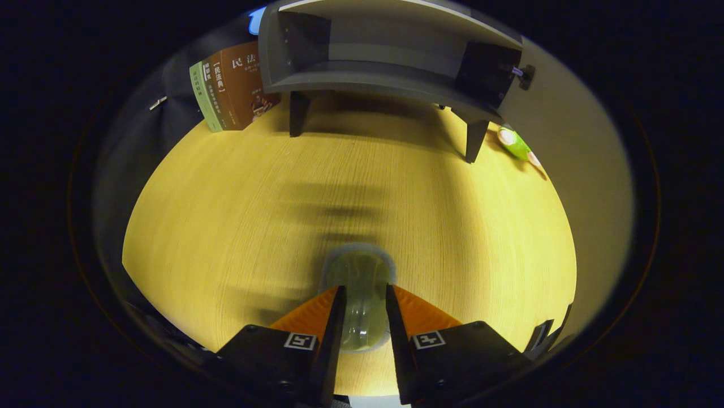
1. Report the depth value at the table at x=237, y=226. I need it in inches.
The camera is 7.6 in from the table at x=237, y=226.
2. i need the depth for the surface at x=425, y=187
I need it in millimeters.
About 237 mm from the camera.
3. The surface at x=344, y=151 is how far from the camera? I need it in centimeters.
It's about 25.9 cm away.
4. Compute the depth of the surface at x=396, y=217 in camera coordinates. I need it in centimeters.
It's about 21.2 cm away.
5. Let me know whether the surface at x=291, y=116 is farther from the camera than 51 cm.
no
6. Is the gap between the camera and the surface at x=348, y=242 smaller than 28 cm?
yes
